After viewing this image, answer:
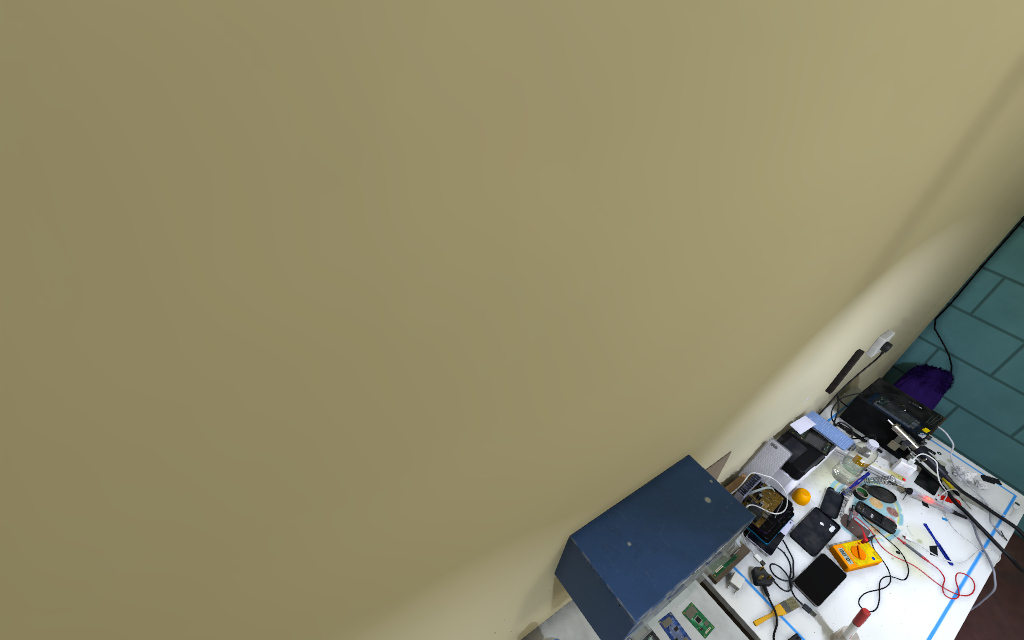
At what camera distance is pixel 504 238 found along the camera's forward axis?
0.313 metres

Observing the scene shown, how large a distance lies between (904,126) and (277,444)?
798mm

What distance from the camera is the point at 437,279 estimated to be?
0.300 meters

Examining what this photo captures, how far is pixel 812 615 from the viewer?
1206mm

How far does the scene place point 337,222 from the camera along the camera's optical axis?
0.239 metres

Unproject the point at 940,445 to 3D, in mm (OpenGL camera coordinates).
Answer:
(1553, -455, -1725)

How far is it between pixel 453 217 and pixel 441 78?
76 mm

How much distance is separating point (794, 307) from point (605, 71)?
2.258 feet

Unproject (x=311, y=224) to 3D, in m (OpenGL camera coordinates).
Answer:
(-0.098, 0.046, -0.232)

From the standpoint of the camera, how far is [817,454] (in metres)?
1.459

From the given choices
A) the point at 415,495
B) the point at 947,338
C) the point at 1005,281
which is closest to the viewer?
the point at 415,495

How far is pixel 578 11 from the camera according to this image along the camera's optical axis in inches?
9.78

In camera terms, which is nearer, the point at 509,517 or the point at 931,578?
the point at 509,517

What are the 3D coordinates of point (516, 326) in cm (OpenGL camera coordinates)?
(0.4, -0.5, -37.8)

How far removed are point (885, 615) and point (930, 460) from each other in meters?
0.564

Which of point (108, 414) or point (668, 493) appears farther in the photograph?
point (668, 493)

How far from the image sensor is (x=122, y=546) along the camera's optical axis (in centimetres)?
27.9

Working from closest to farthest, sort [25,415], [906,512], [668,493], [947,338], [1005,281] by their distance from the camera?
[25,415]
[668,493]
[906,512]
[1005,281]
[947,338]

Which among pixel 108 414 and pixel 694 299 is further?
pixel 694 299

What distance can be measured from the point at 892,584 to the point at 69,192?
181.6cm

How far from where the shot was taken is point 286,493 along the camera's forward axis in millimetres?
335

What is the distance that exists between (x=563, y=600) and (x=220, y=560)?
38.51 inches

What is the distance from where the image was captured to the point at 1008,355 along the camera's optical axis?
7.168 ft
